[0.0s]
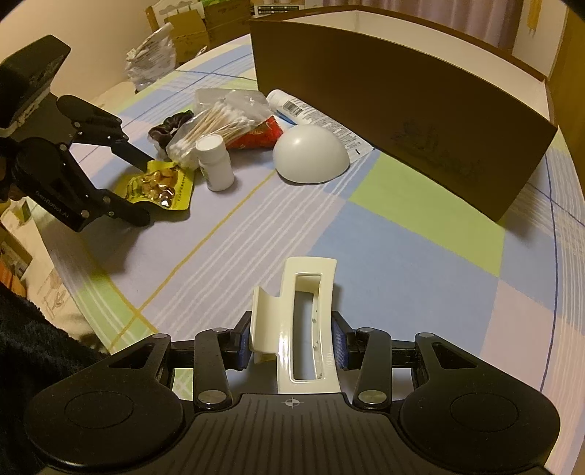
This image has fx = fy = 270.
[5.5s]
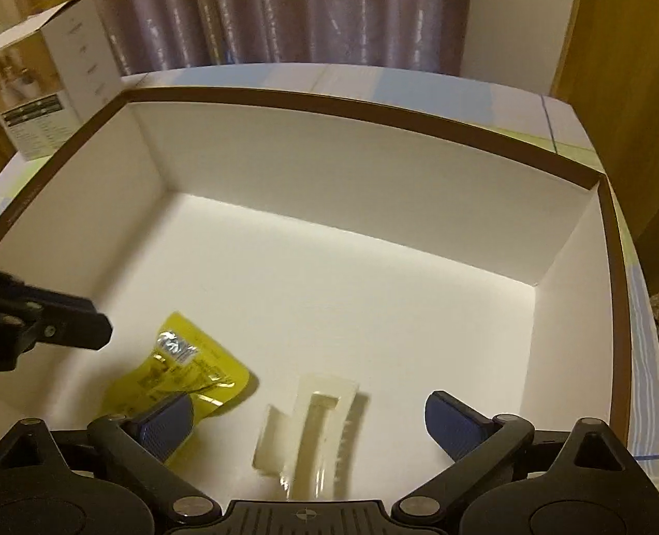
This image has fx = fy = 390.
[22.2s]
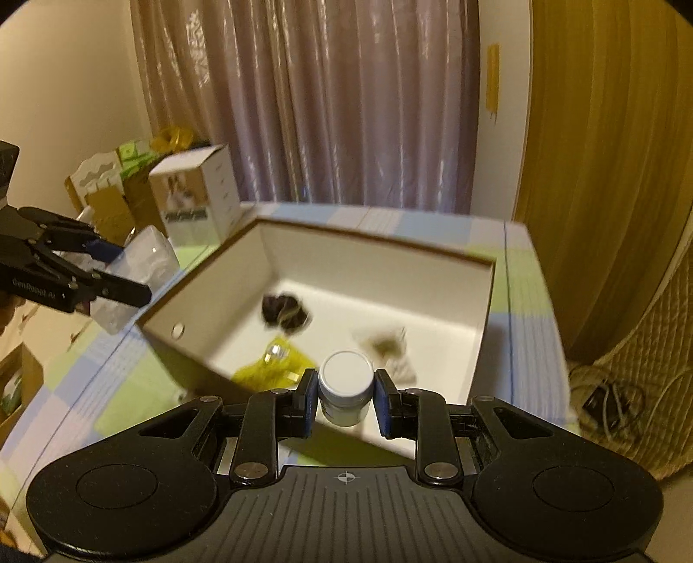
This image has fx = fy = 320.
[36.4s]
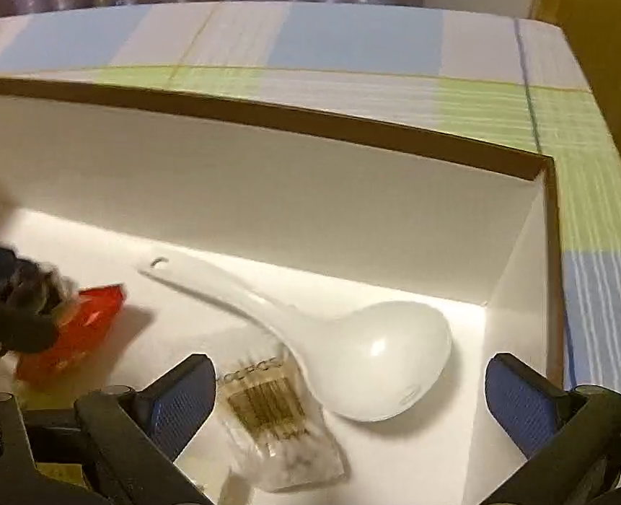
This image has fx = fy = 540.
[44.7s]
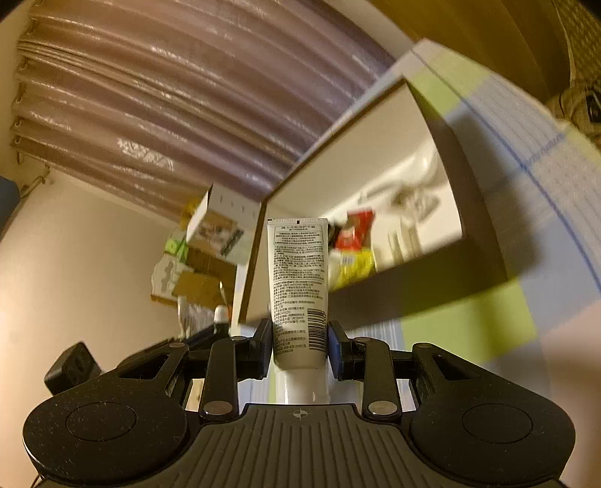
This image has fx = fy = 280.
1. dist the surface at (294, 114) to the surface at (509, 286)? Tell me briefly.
Around 1.498 m.
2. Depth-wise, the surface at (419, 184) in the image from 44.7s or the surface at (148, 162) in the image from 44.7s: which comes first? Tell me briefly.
The surface at (419, 184) in the image from 44.7s, I think.
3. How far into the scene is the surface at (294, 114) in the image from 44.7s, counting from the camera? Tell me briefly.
Around 1.429 m.
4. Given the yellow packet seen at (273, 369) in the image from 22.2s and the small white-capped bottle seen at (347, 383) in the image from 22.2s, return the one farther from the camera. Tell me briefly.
The yellow packet is further away.
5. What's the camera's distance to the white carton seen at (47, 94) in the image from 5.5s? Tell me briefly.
I'd estimate 0.334 m.
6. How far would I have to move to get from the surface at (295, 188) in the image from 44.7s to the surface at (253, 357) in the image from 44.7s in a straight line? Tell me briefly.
Roughly 0.415 m.
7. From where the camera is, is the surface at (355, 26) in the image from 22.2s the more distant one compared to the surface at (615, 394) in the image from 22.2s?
Yes.
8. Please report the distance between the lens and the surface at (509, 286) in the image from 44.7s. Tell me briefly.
Maybe 0.221 m.
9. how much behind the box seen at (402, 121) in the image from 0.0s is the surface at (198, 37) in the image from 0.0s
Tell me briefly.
Approximately 0.667 m.
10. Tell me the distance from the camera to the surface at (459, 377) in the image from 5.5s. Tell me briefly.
Close to 0.229 m.
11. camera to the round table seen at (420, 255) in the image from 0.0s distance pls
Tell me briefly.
The depth is 0.195 m.
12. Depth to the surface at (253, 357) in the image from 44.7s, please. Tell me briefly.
It's roughly 0.096 m from the lens.
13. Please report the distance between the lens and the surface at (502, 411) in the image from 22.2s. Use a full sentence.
The surface at (502, 411) in the image from 22.2s sits about 0.079 m away.
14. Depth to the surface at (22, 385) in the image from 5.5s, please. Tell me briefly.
Approximately 0.201 m.
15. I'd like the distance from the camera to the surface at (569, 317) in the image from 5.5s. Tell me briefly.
Depth: 0.188 m.
